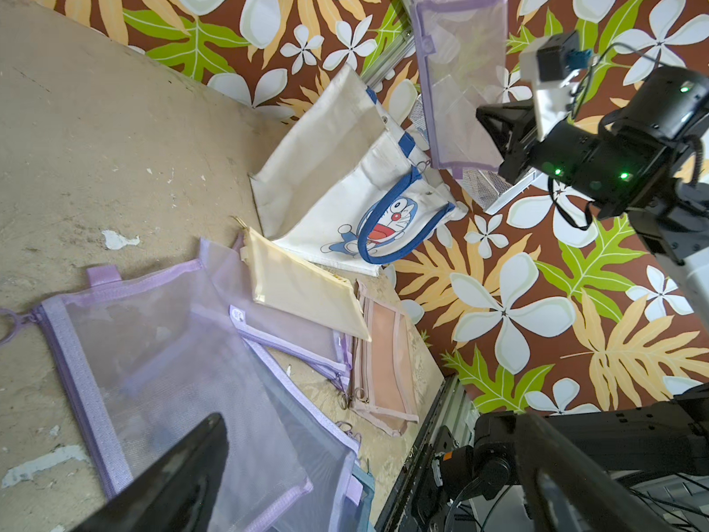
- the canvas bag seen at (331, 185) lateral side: Left.
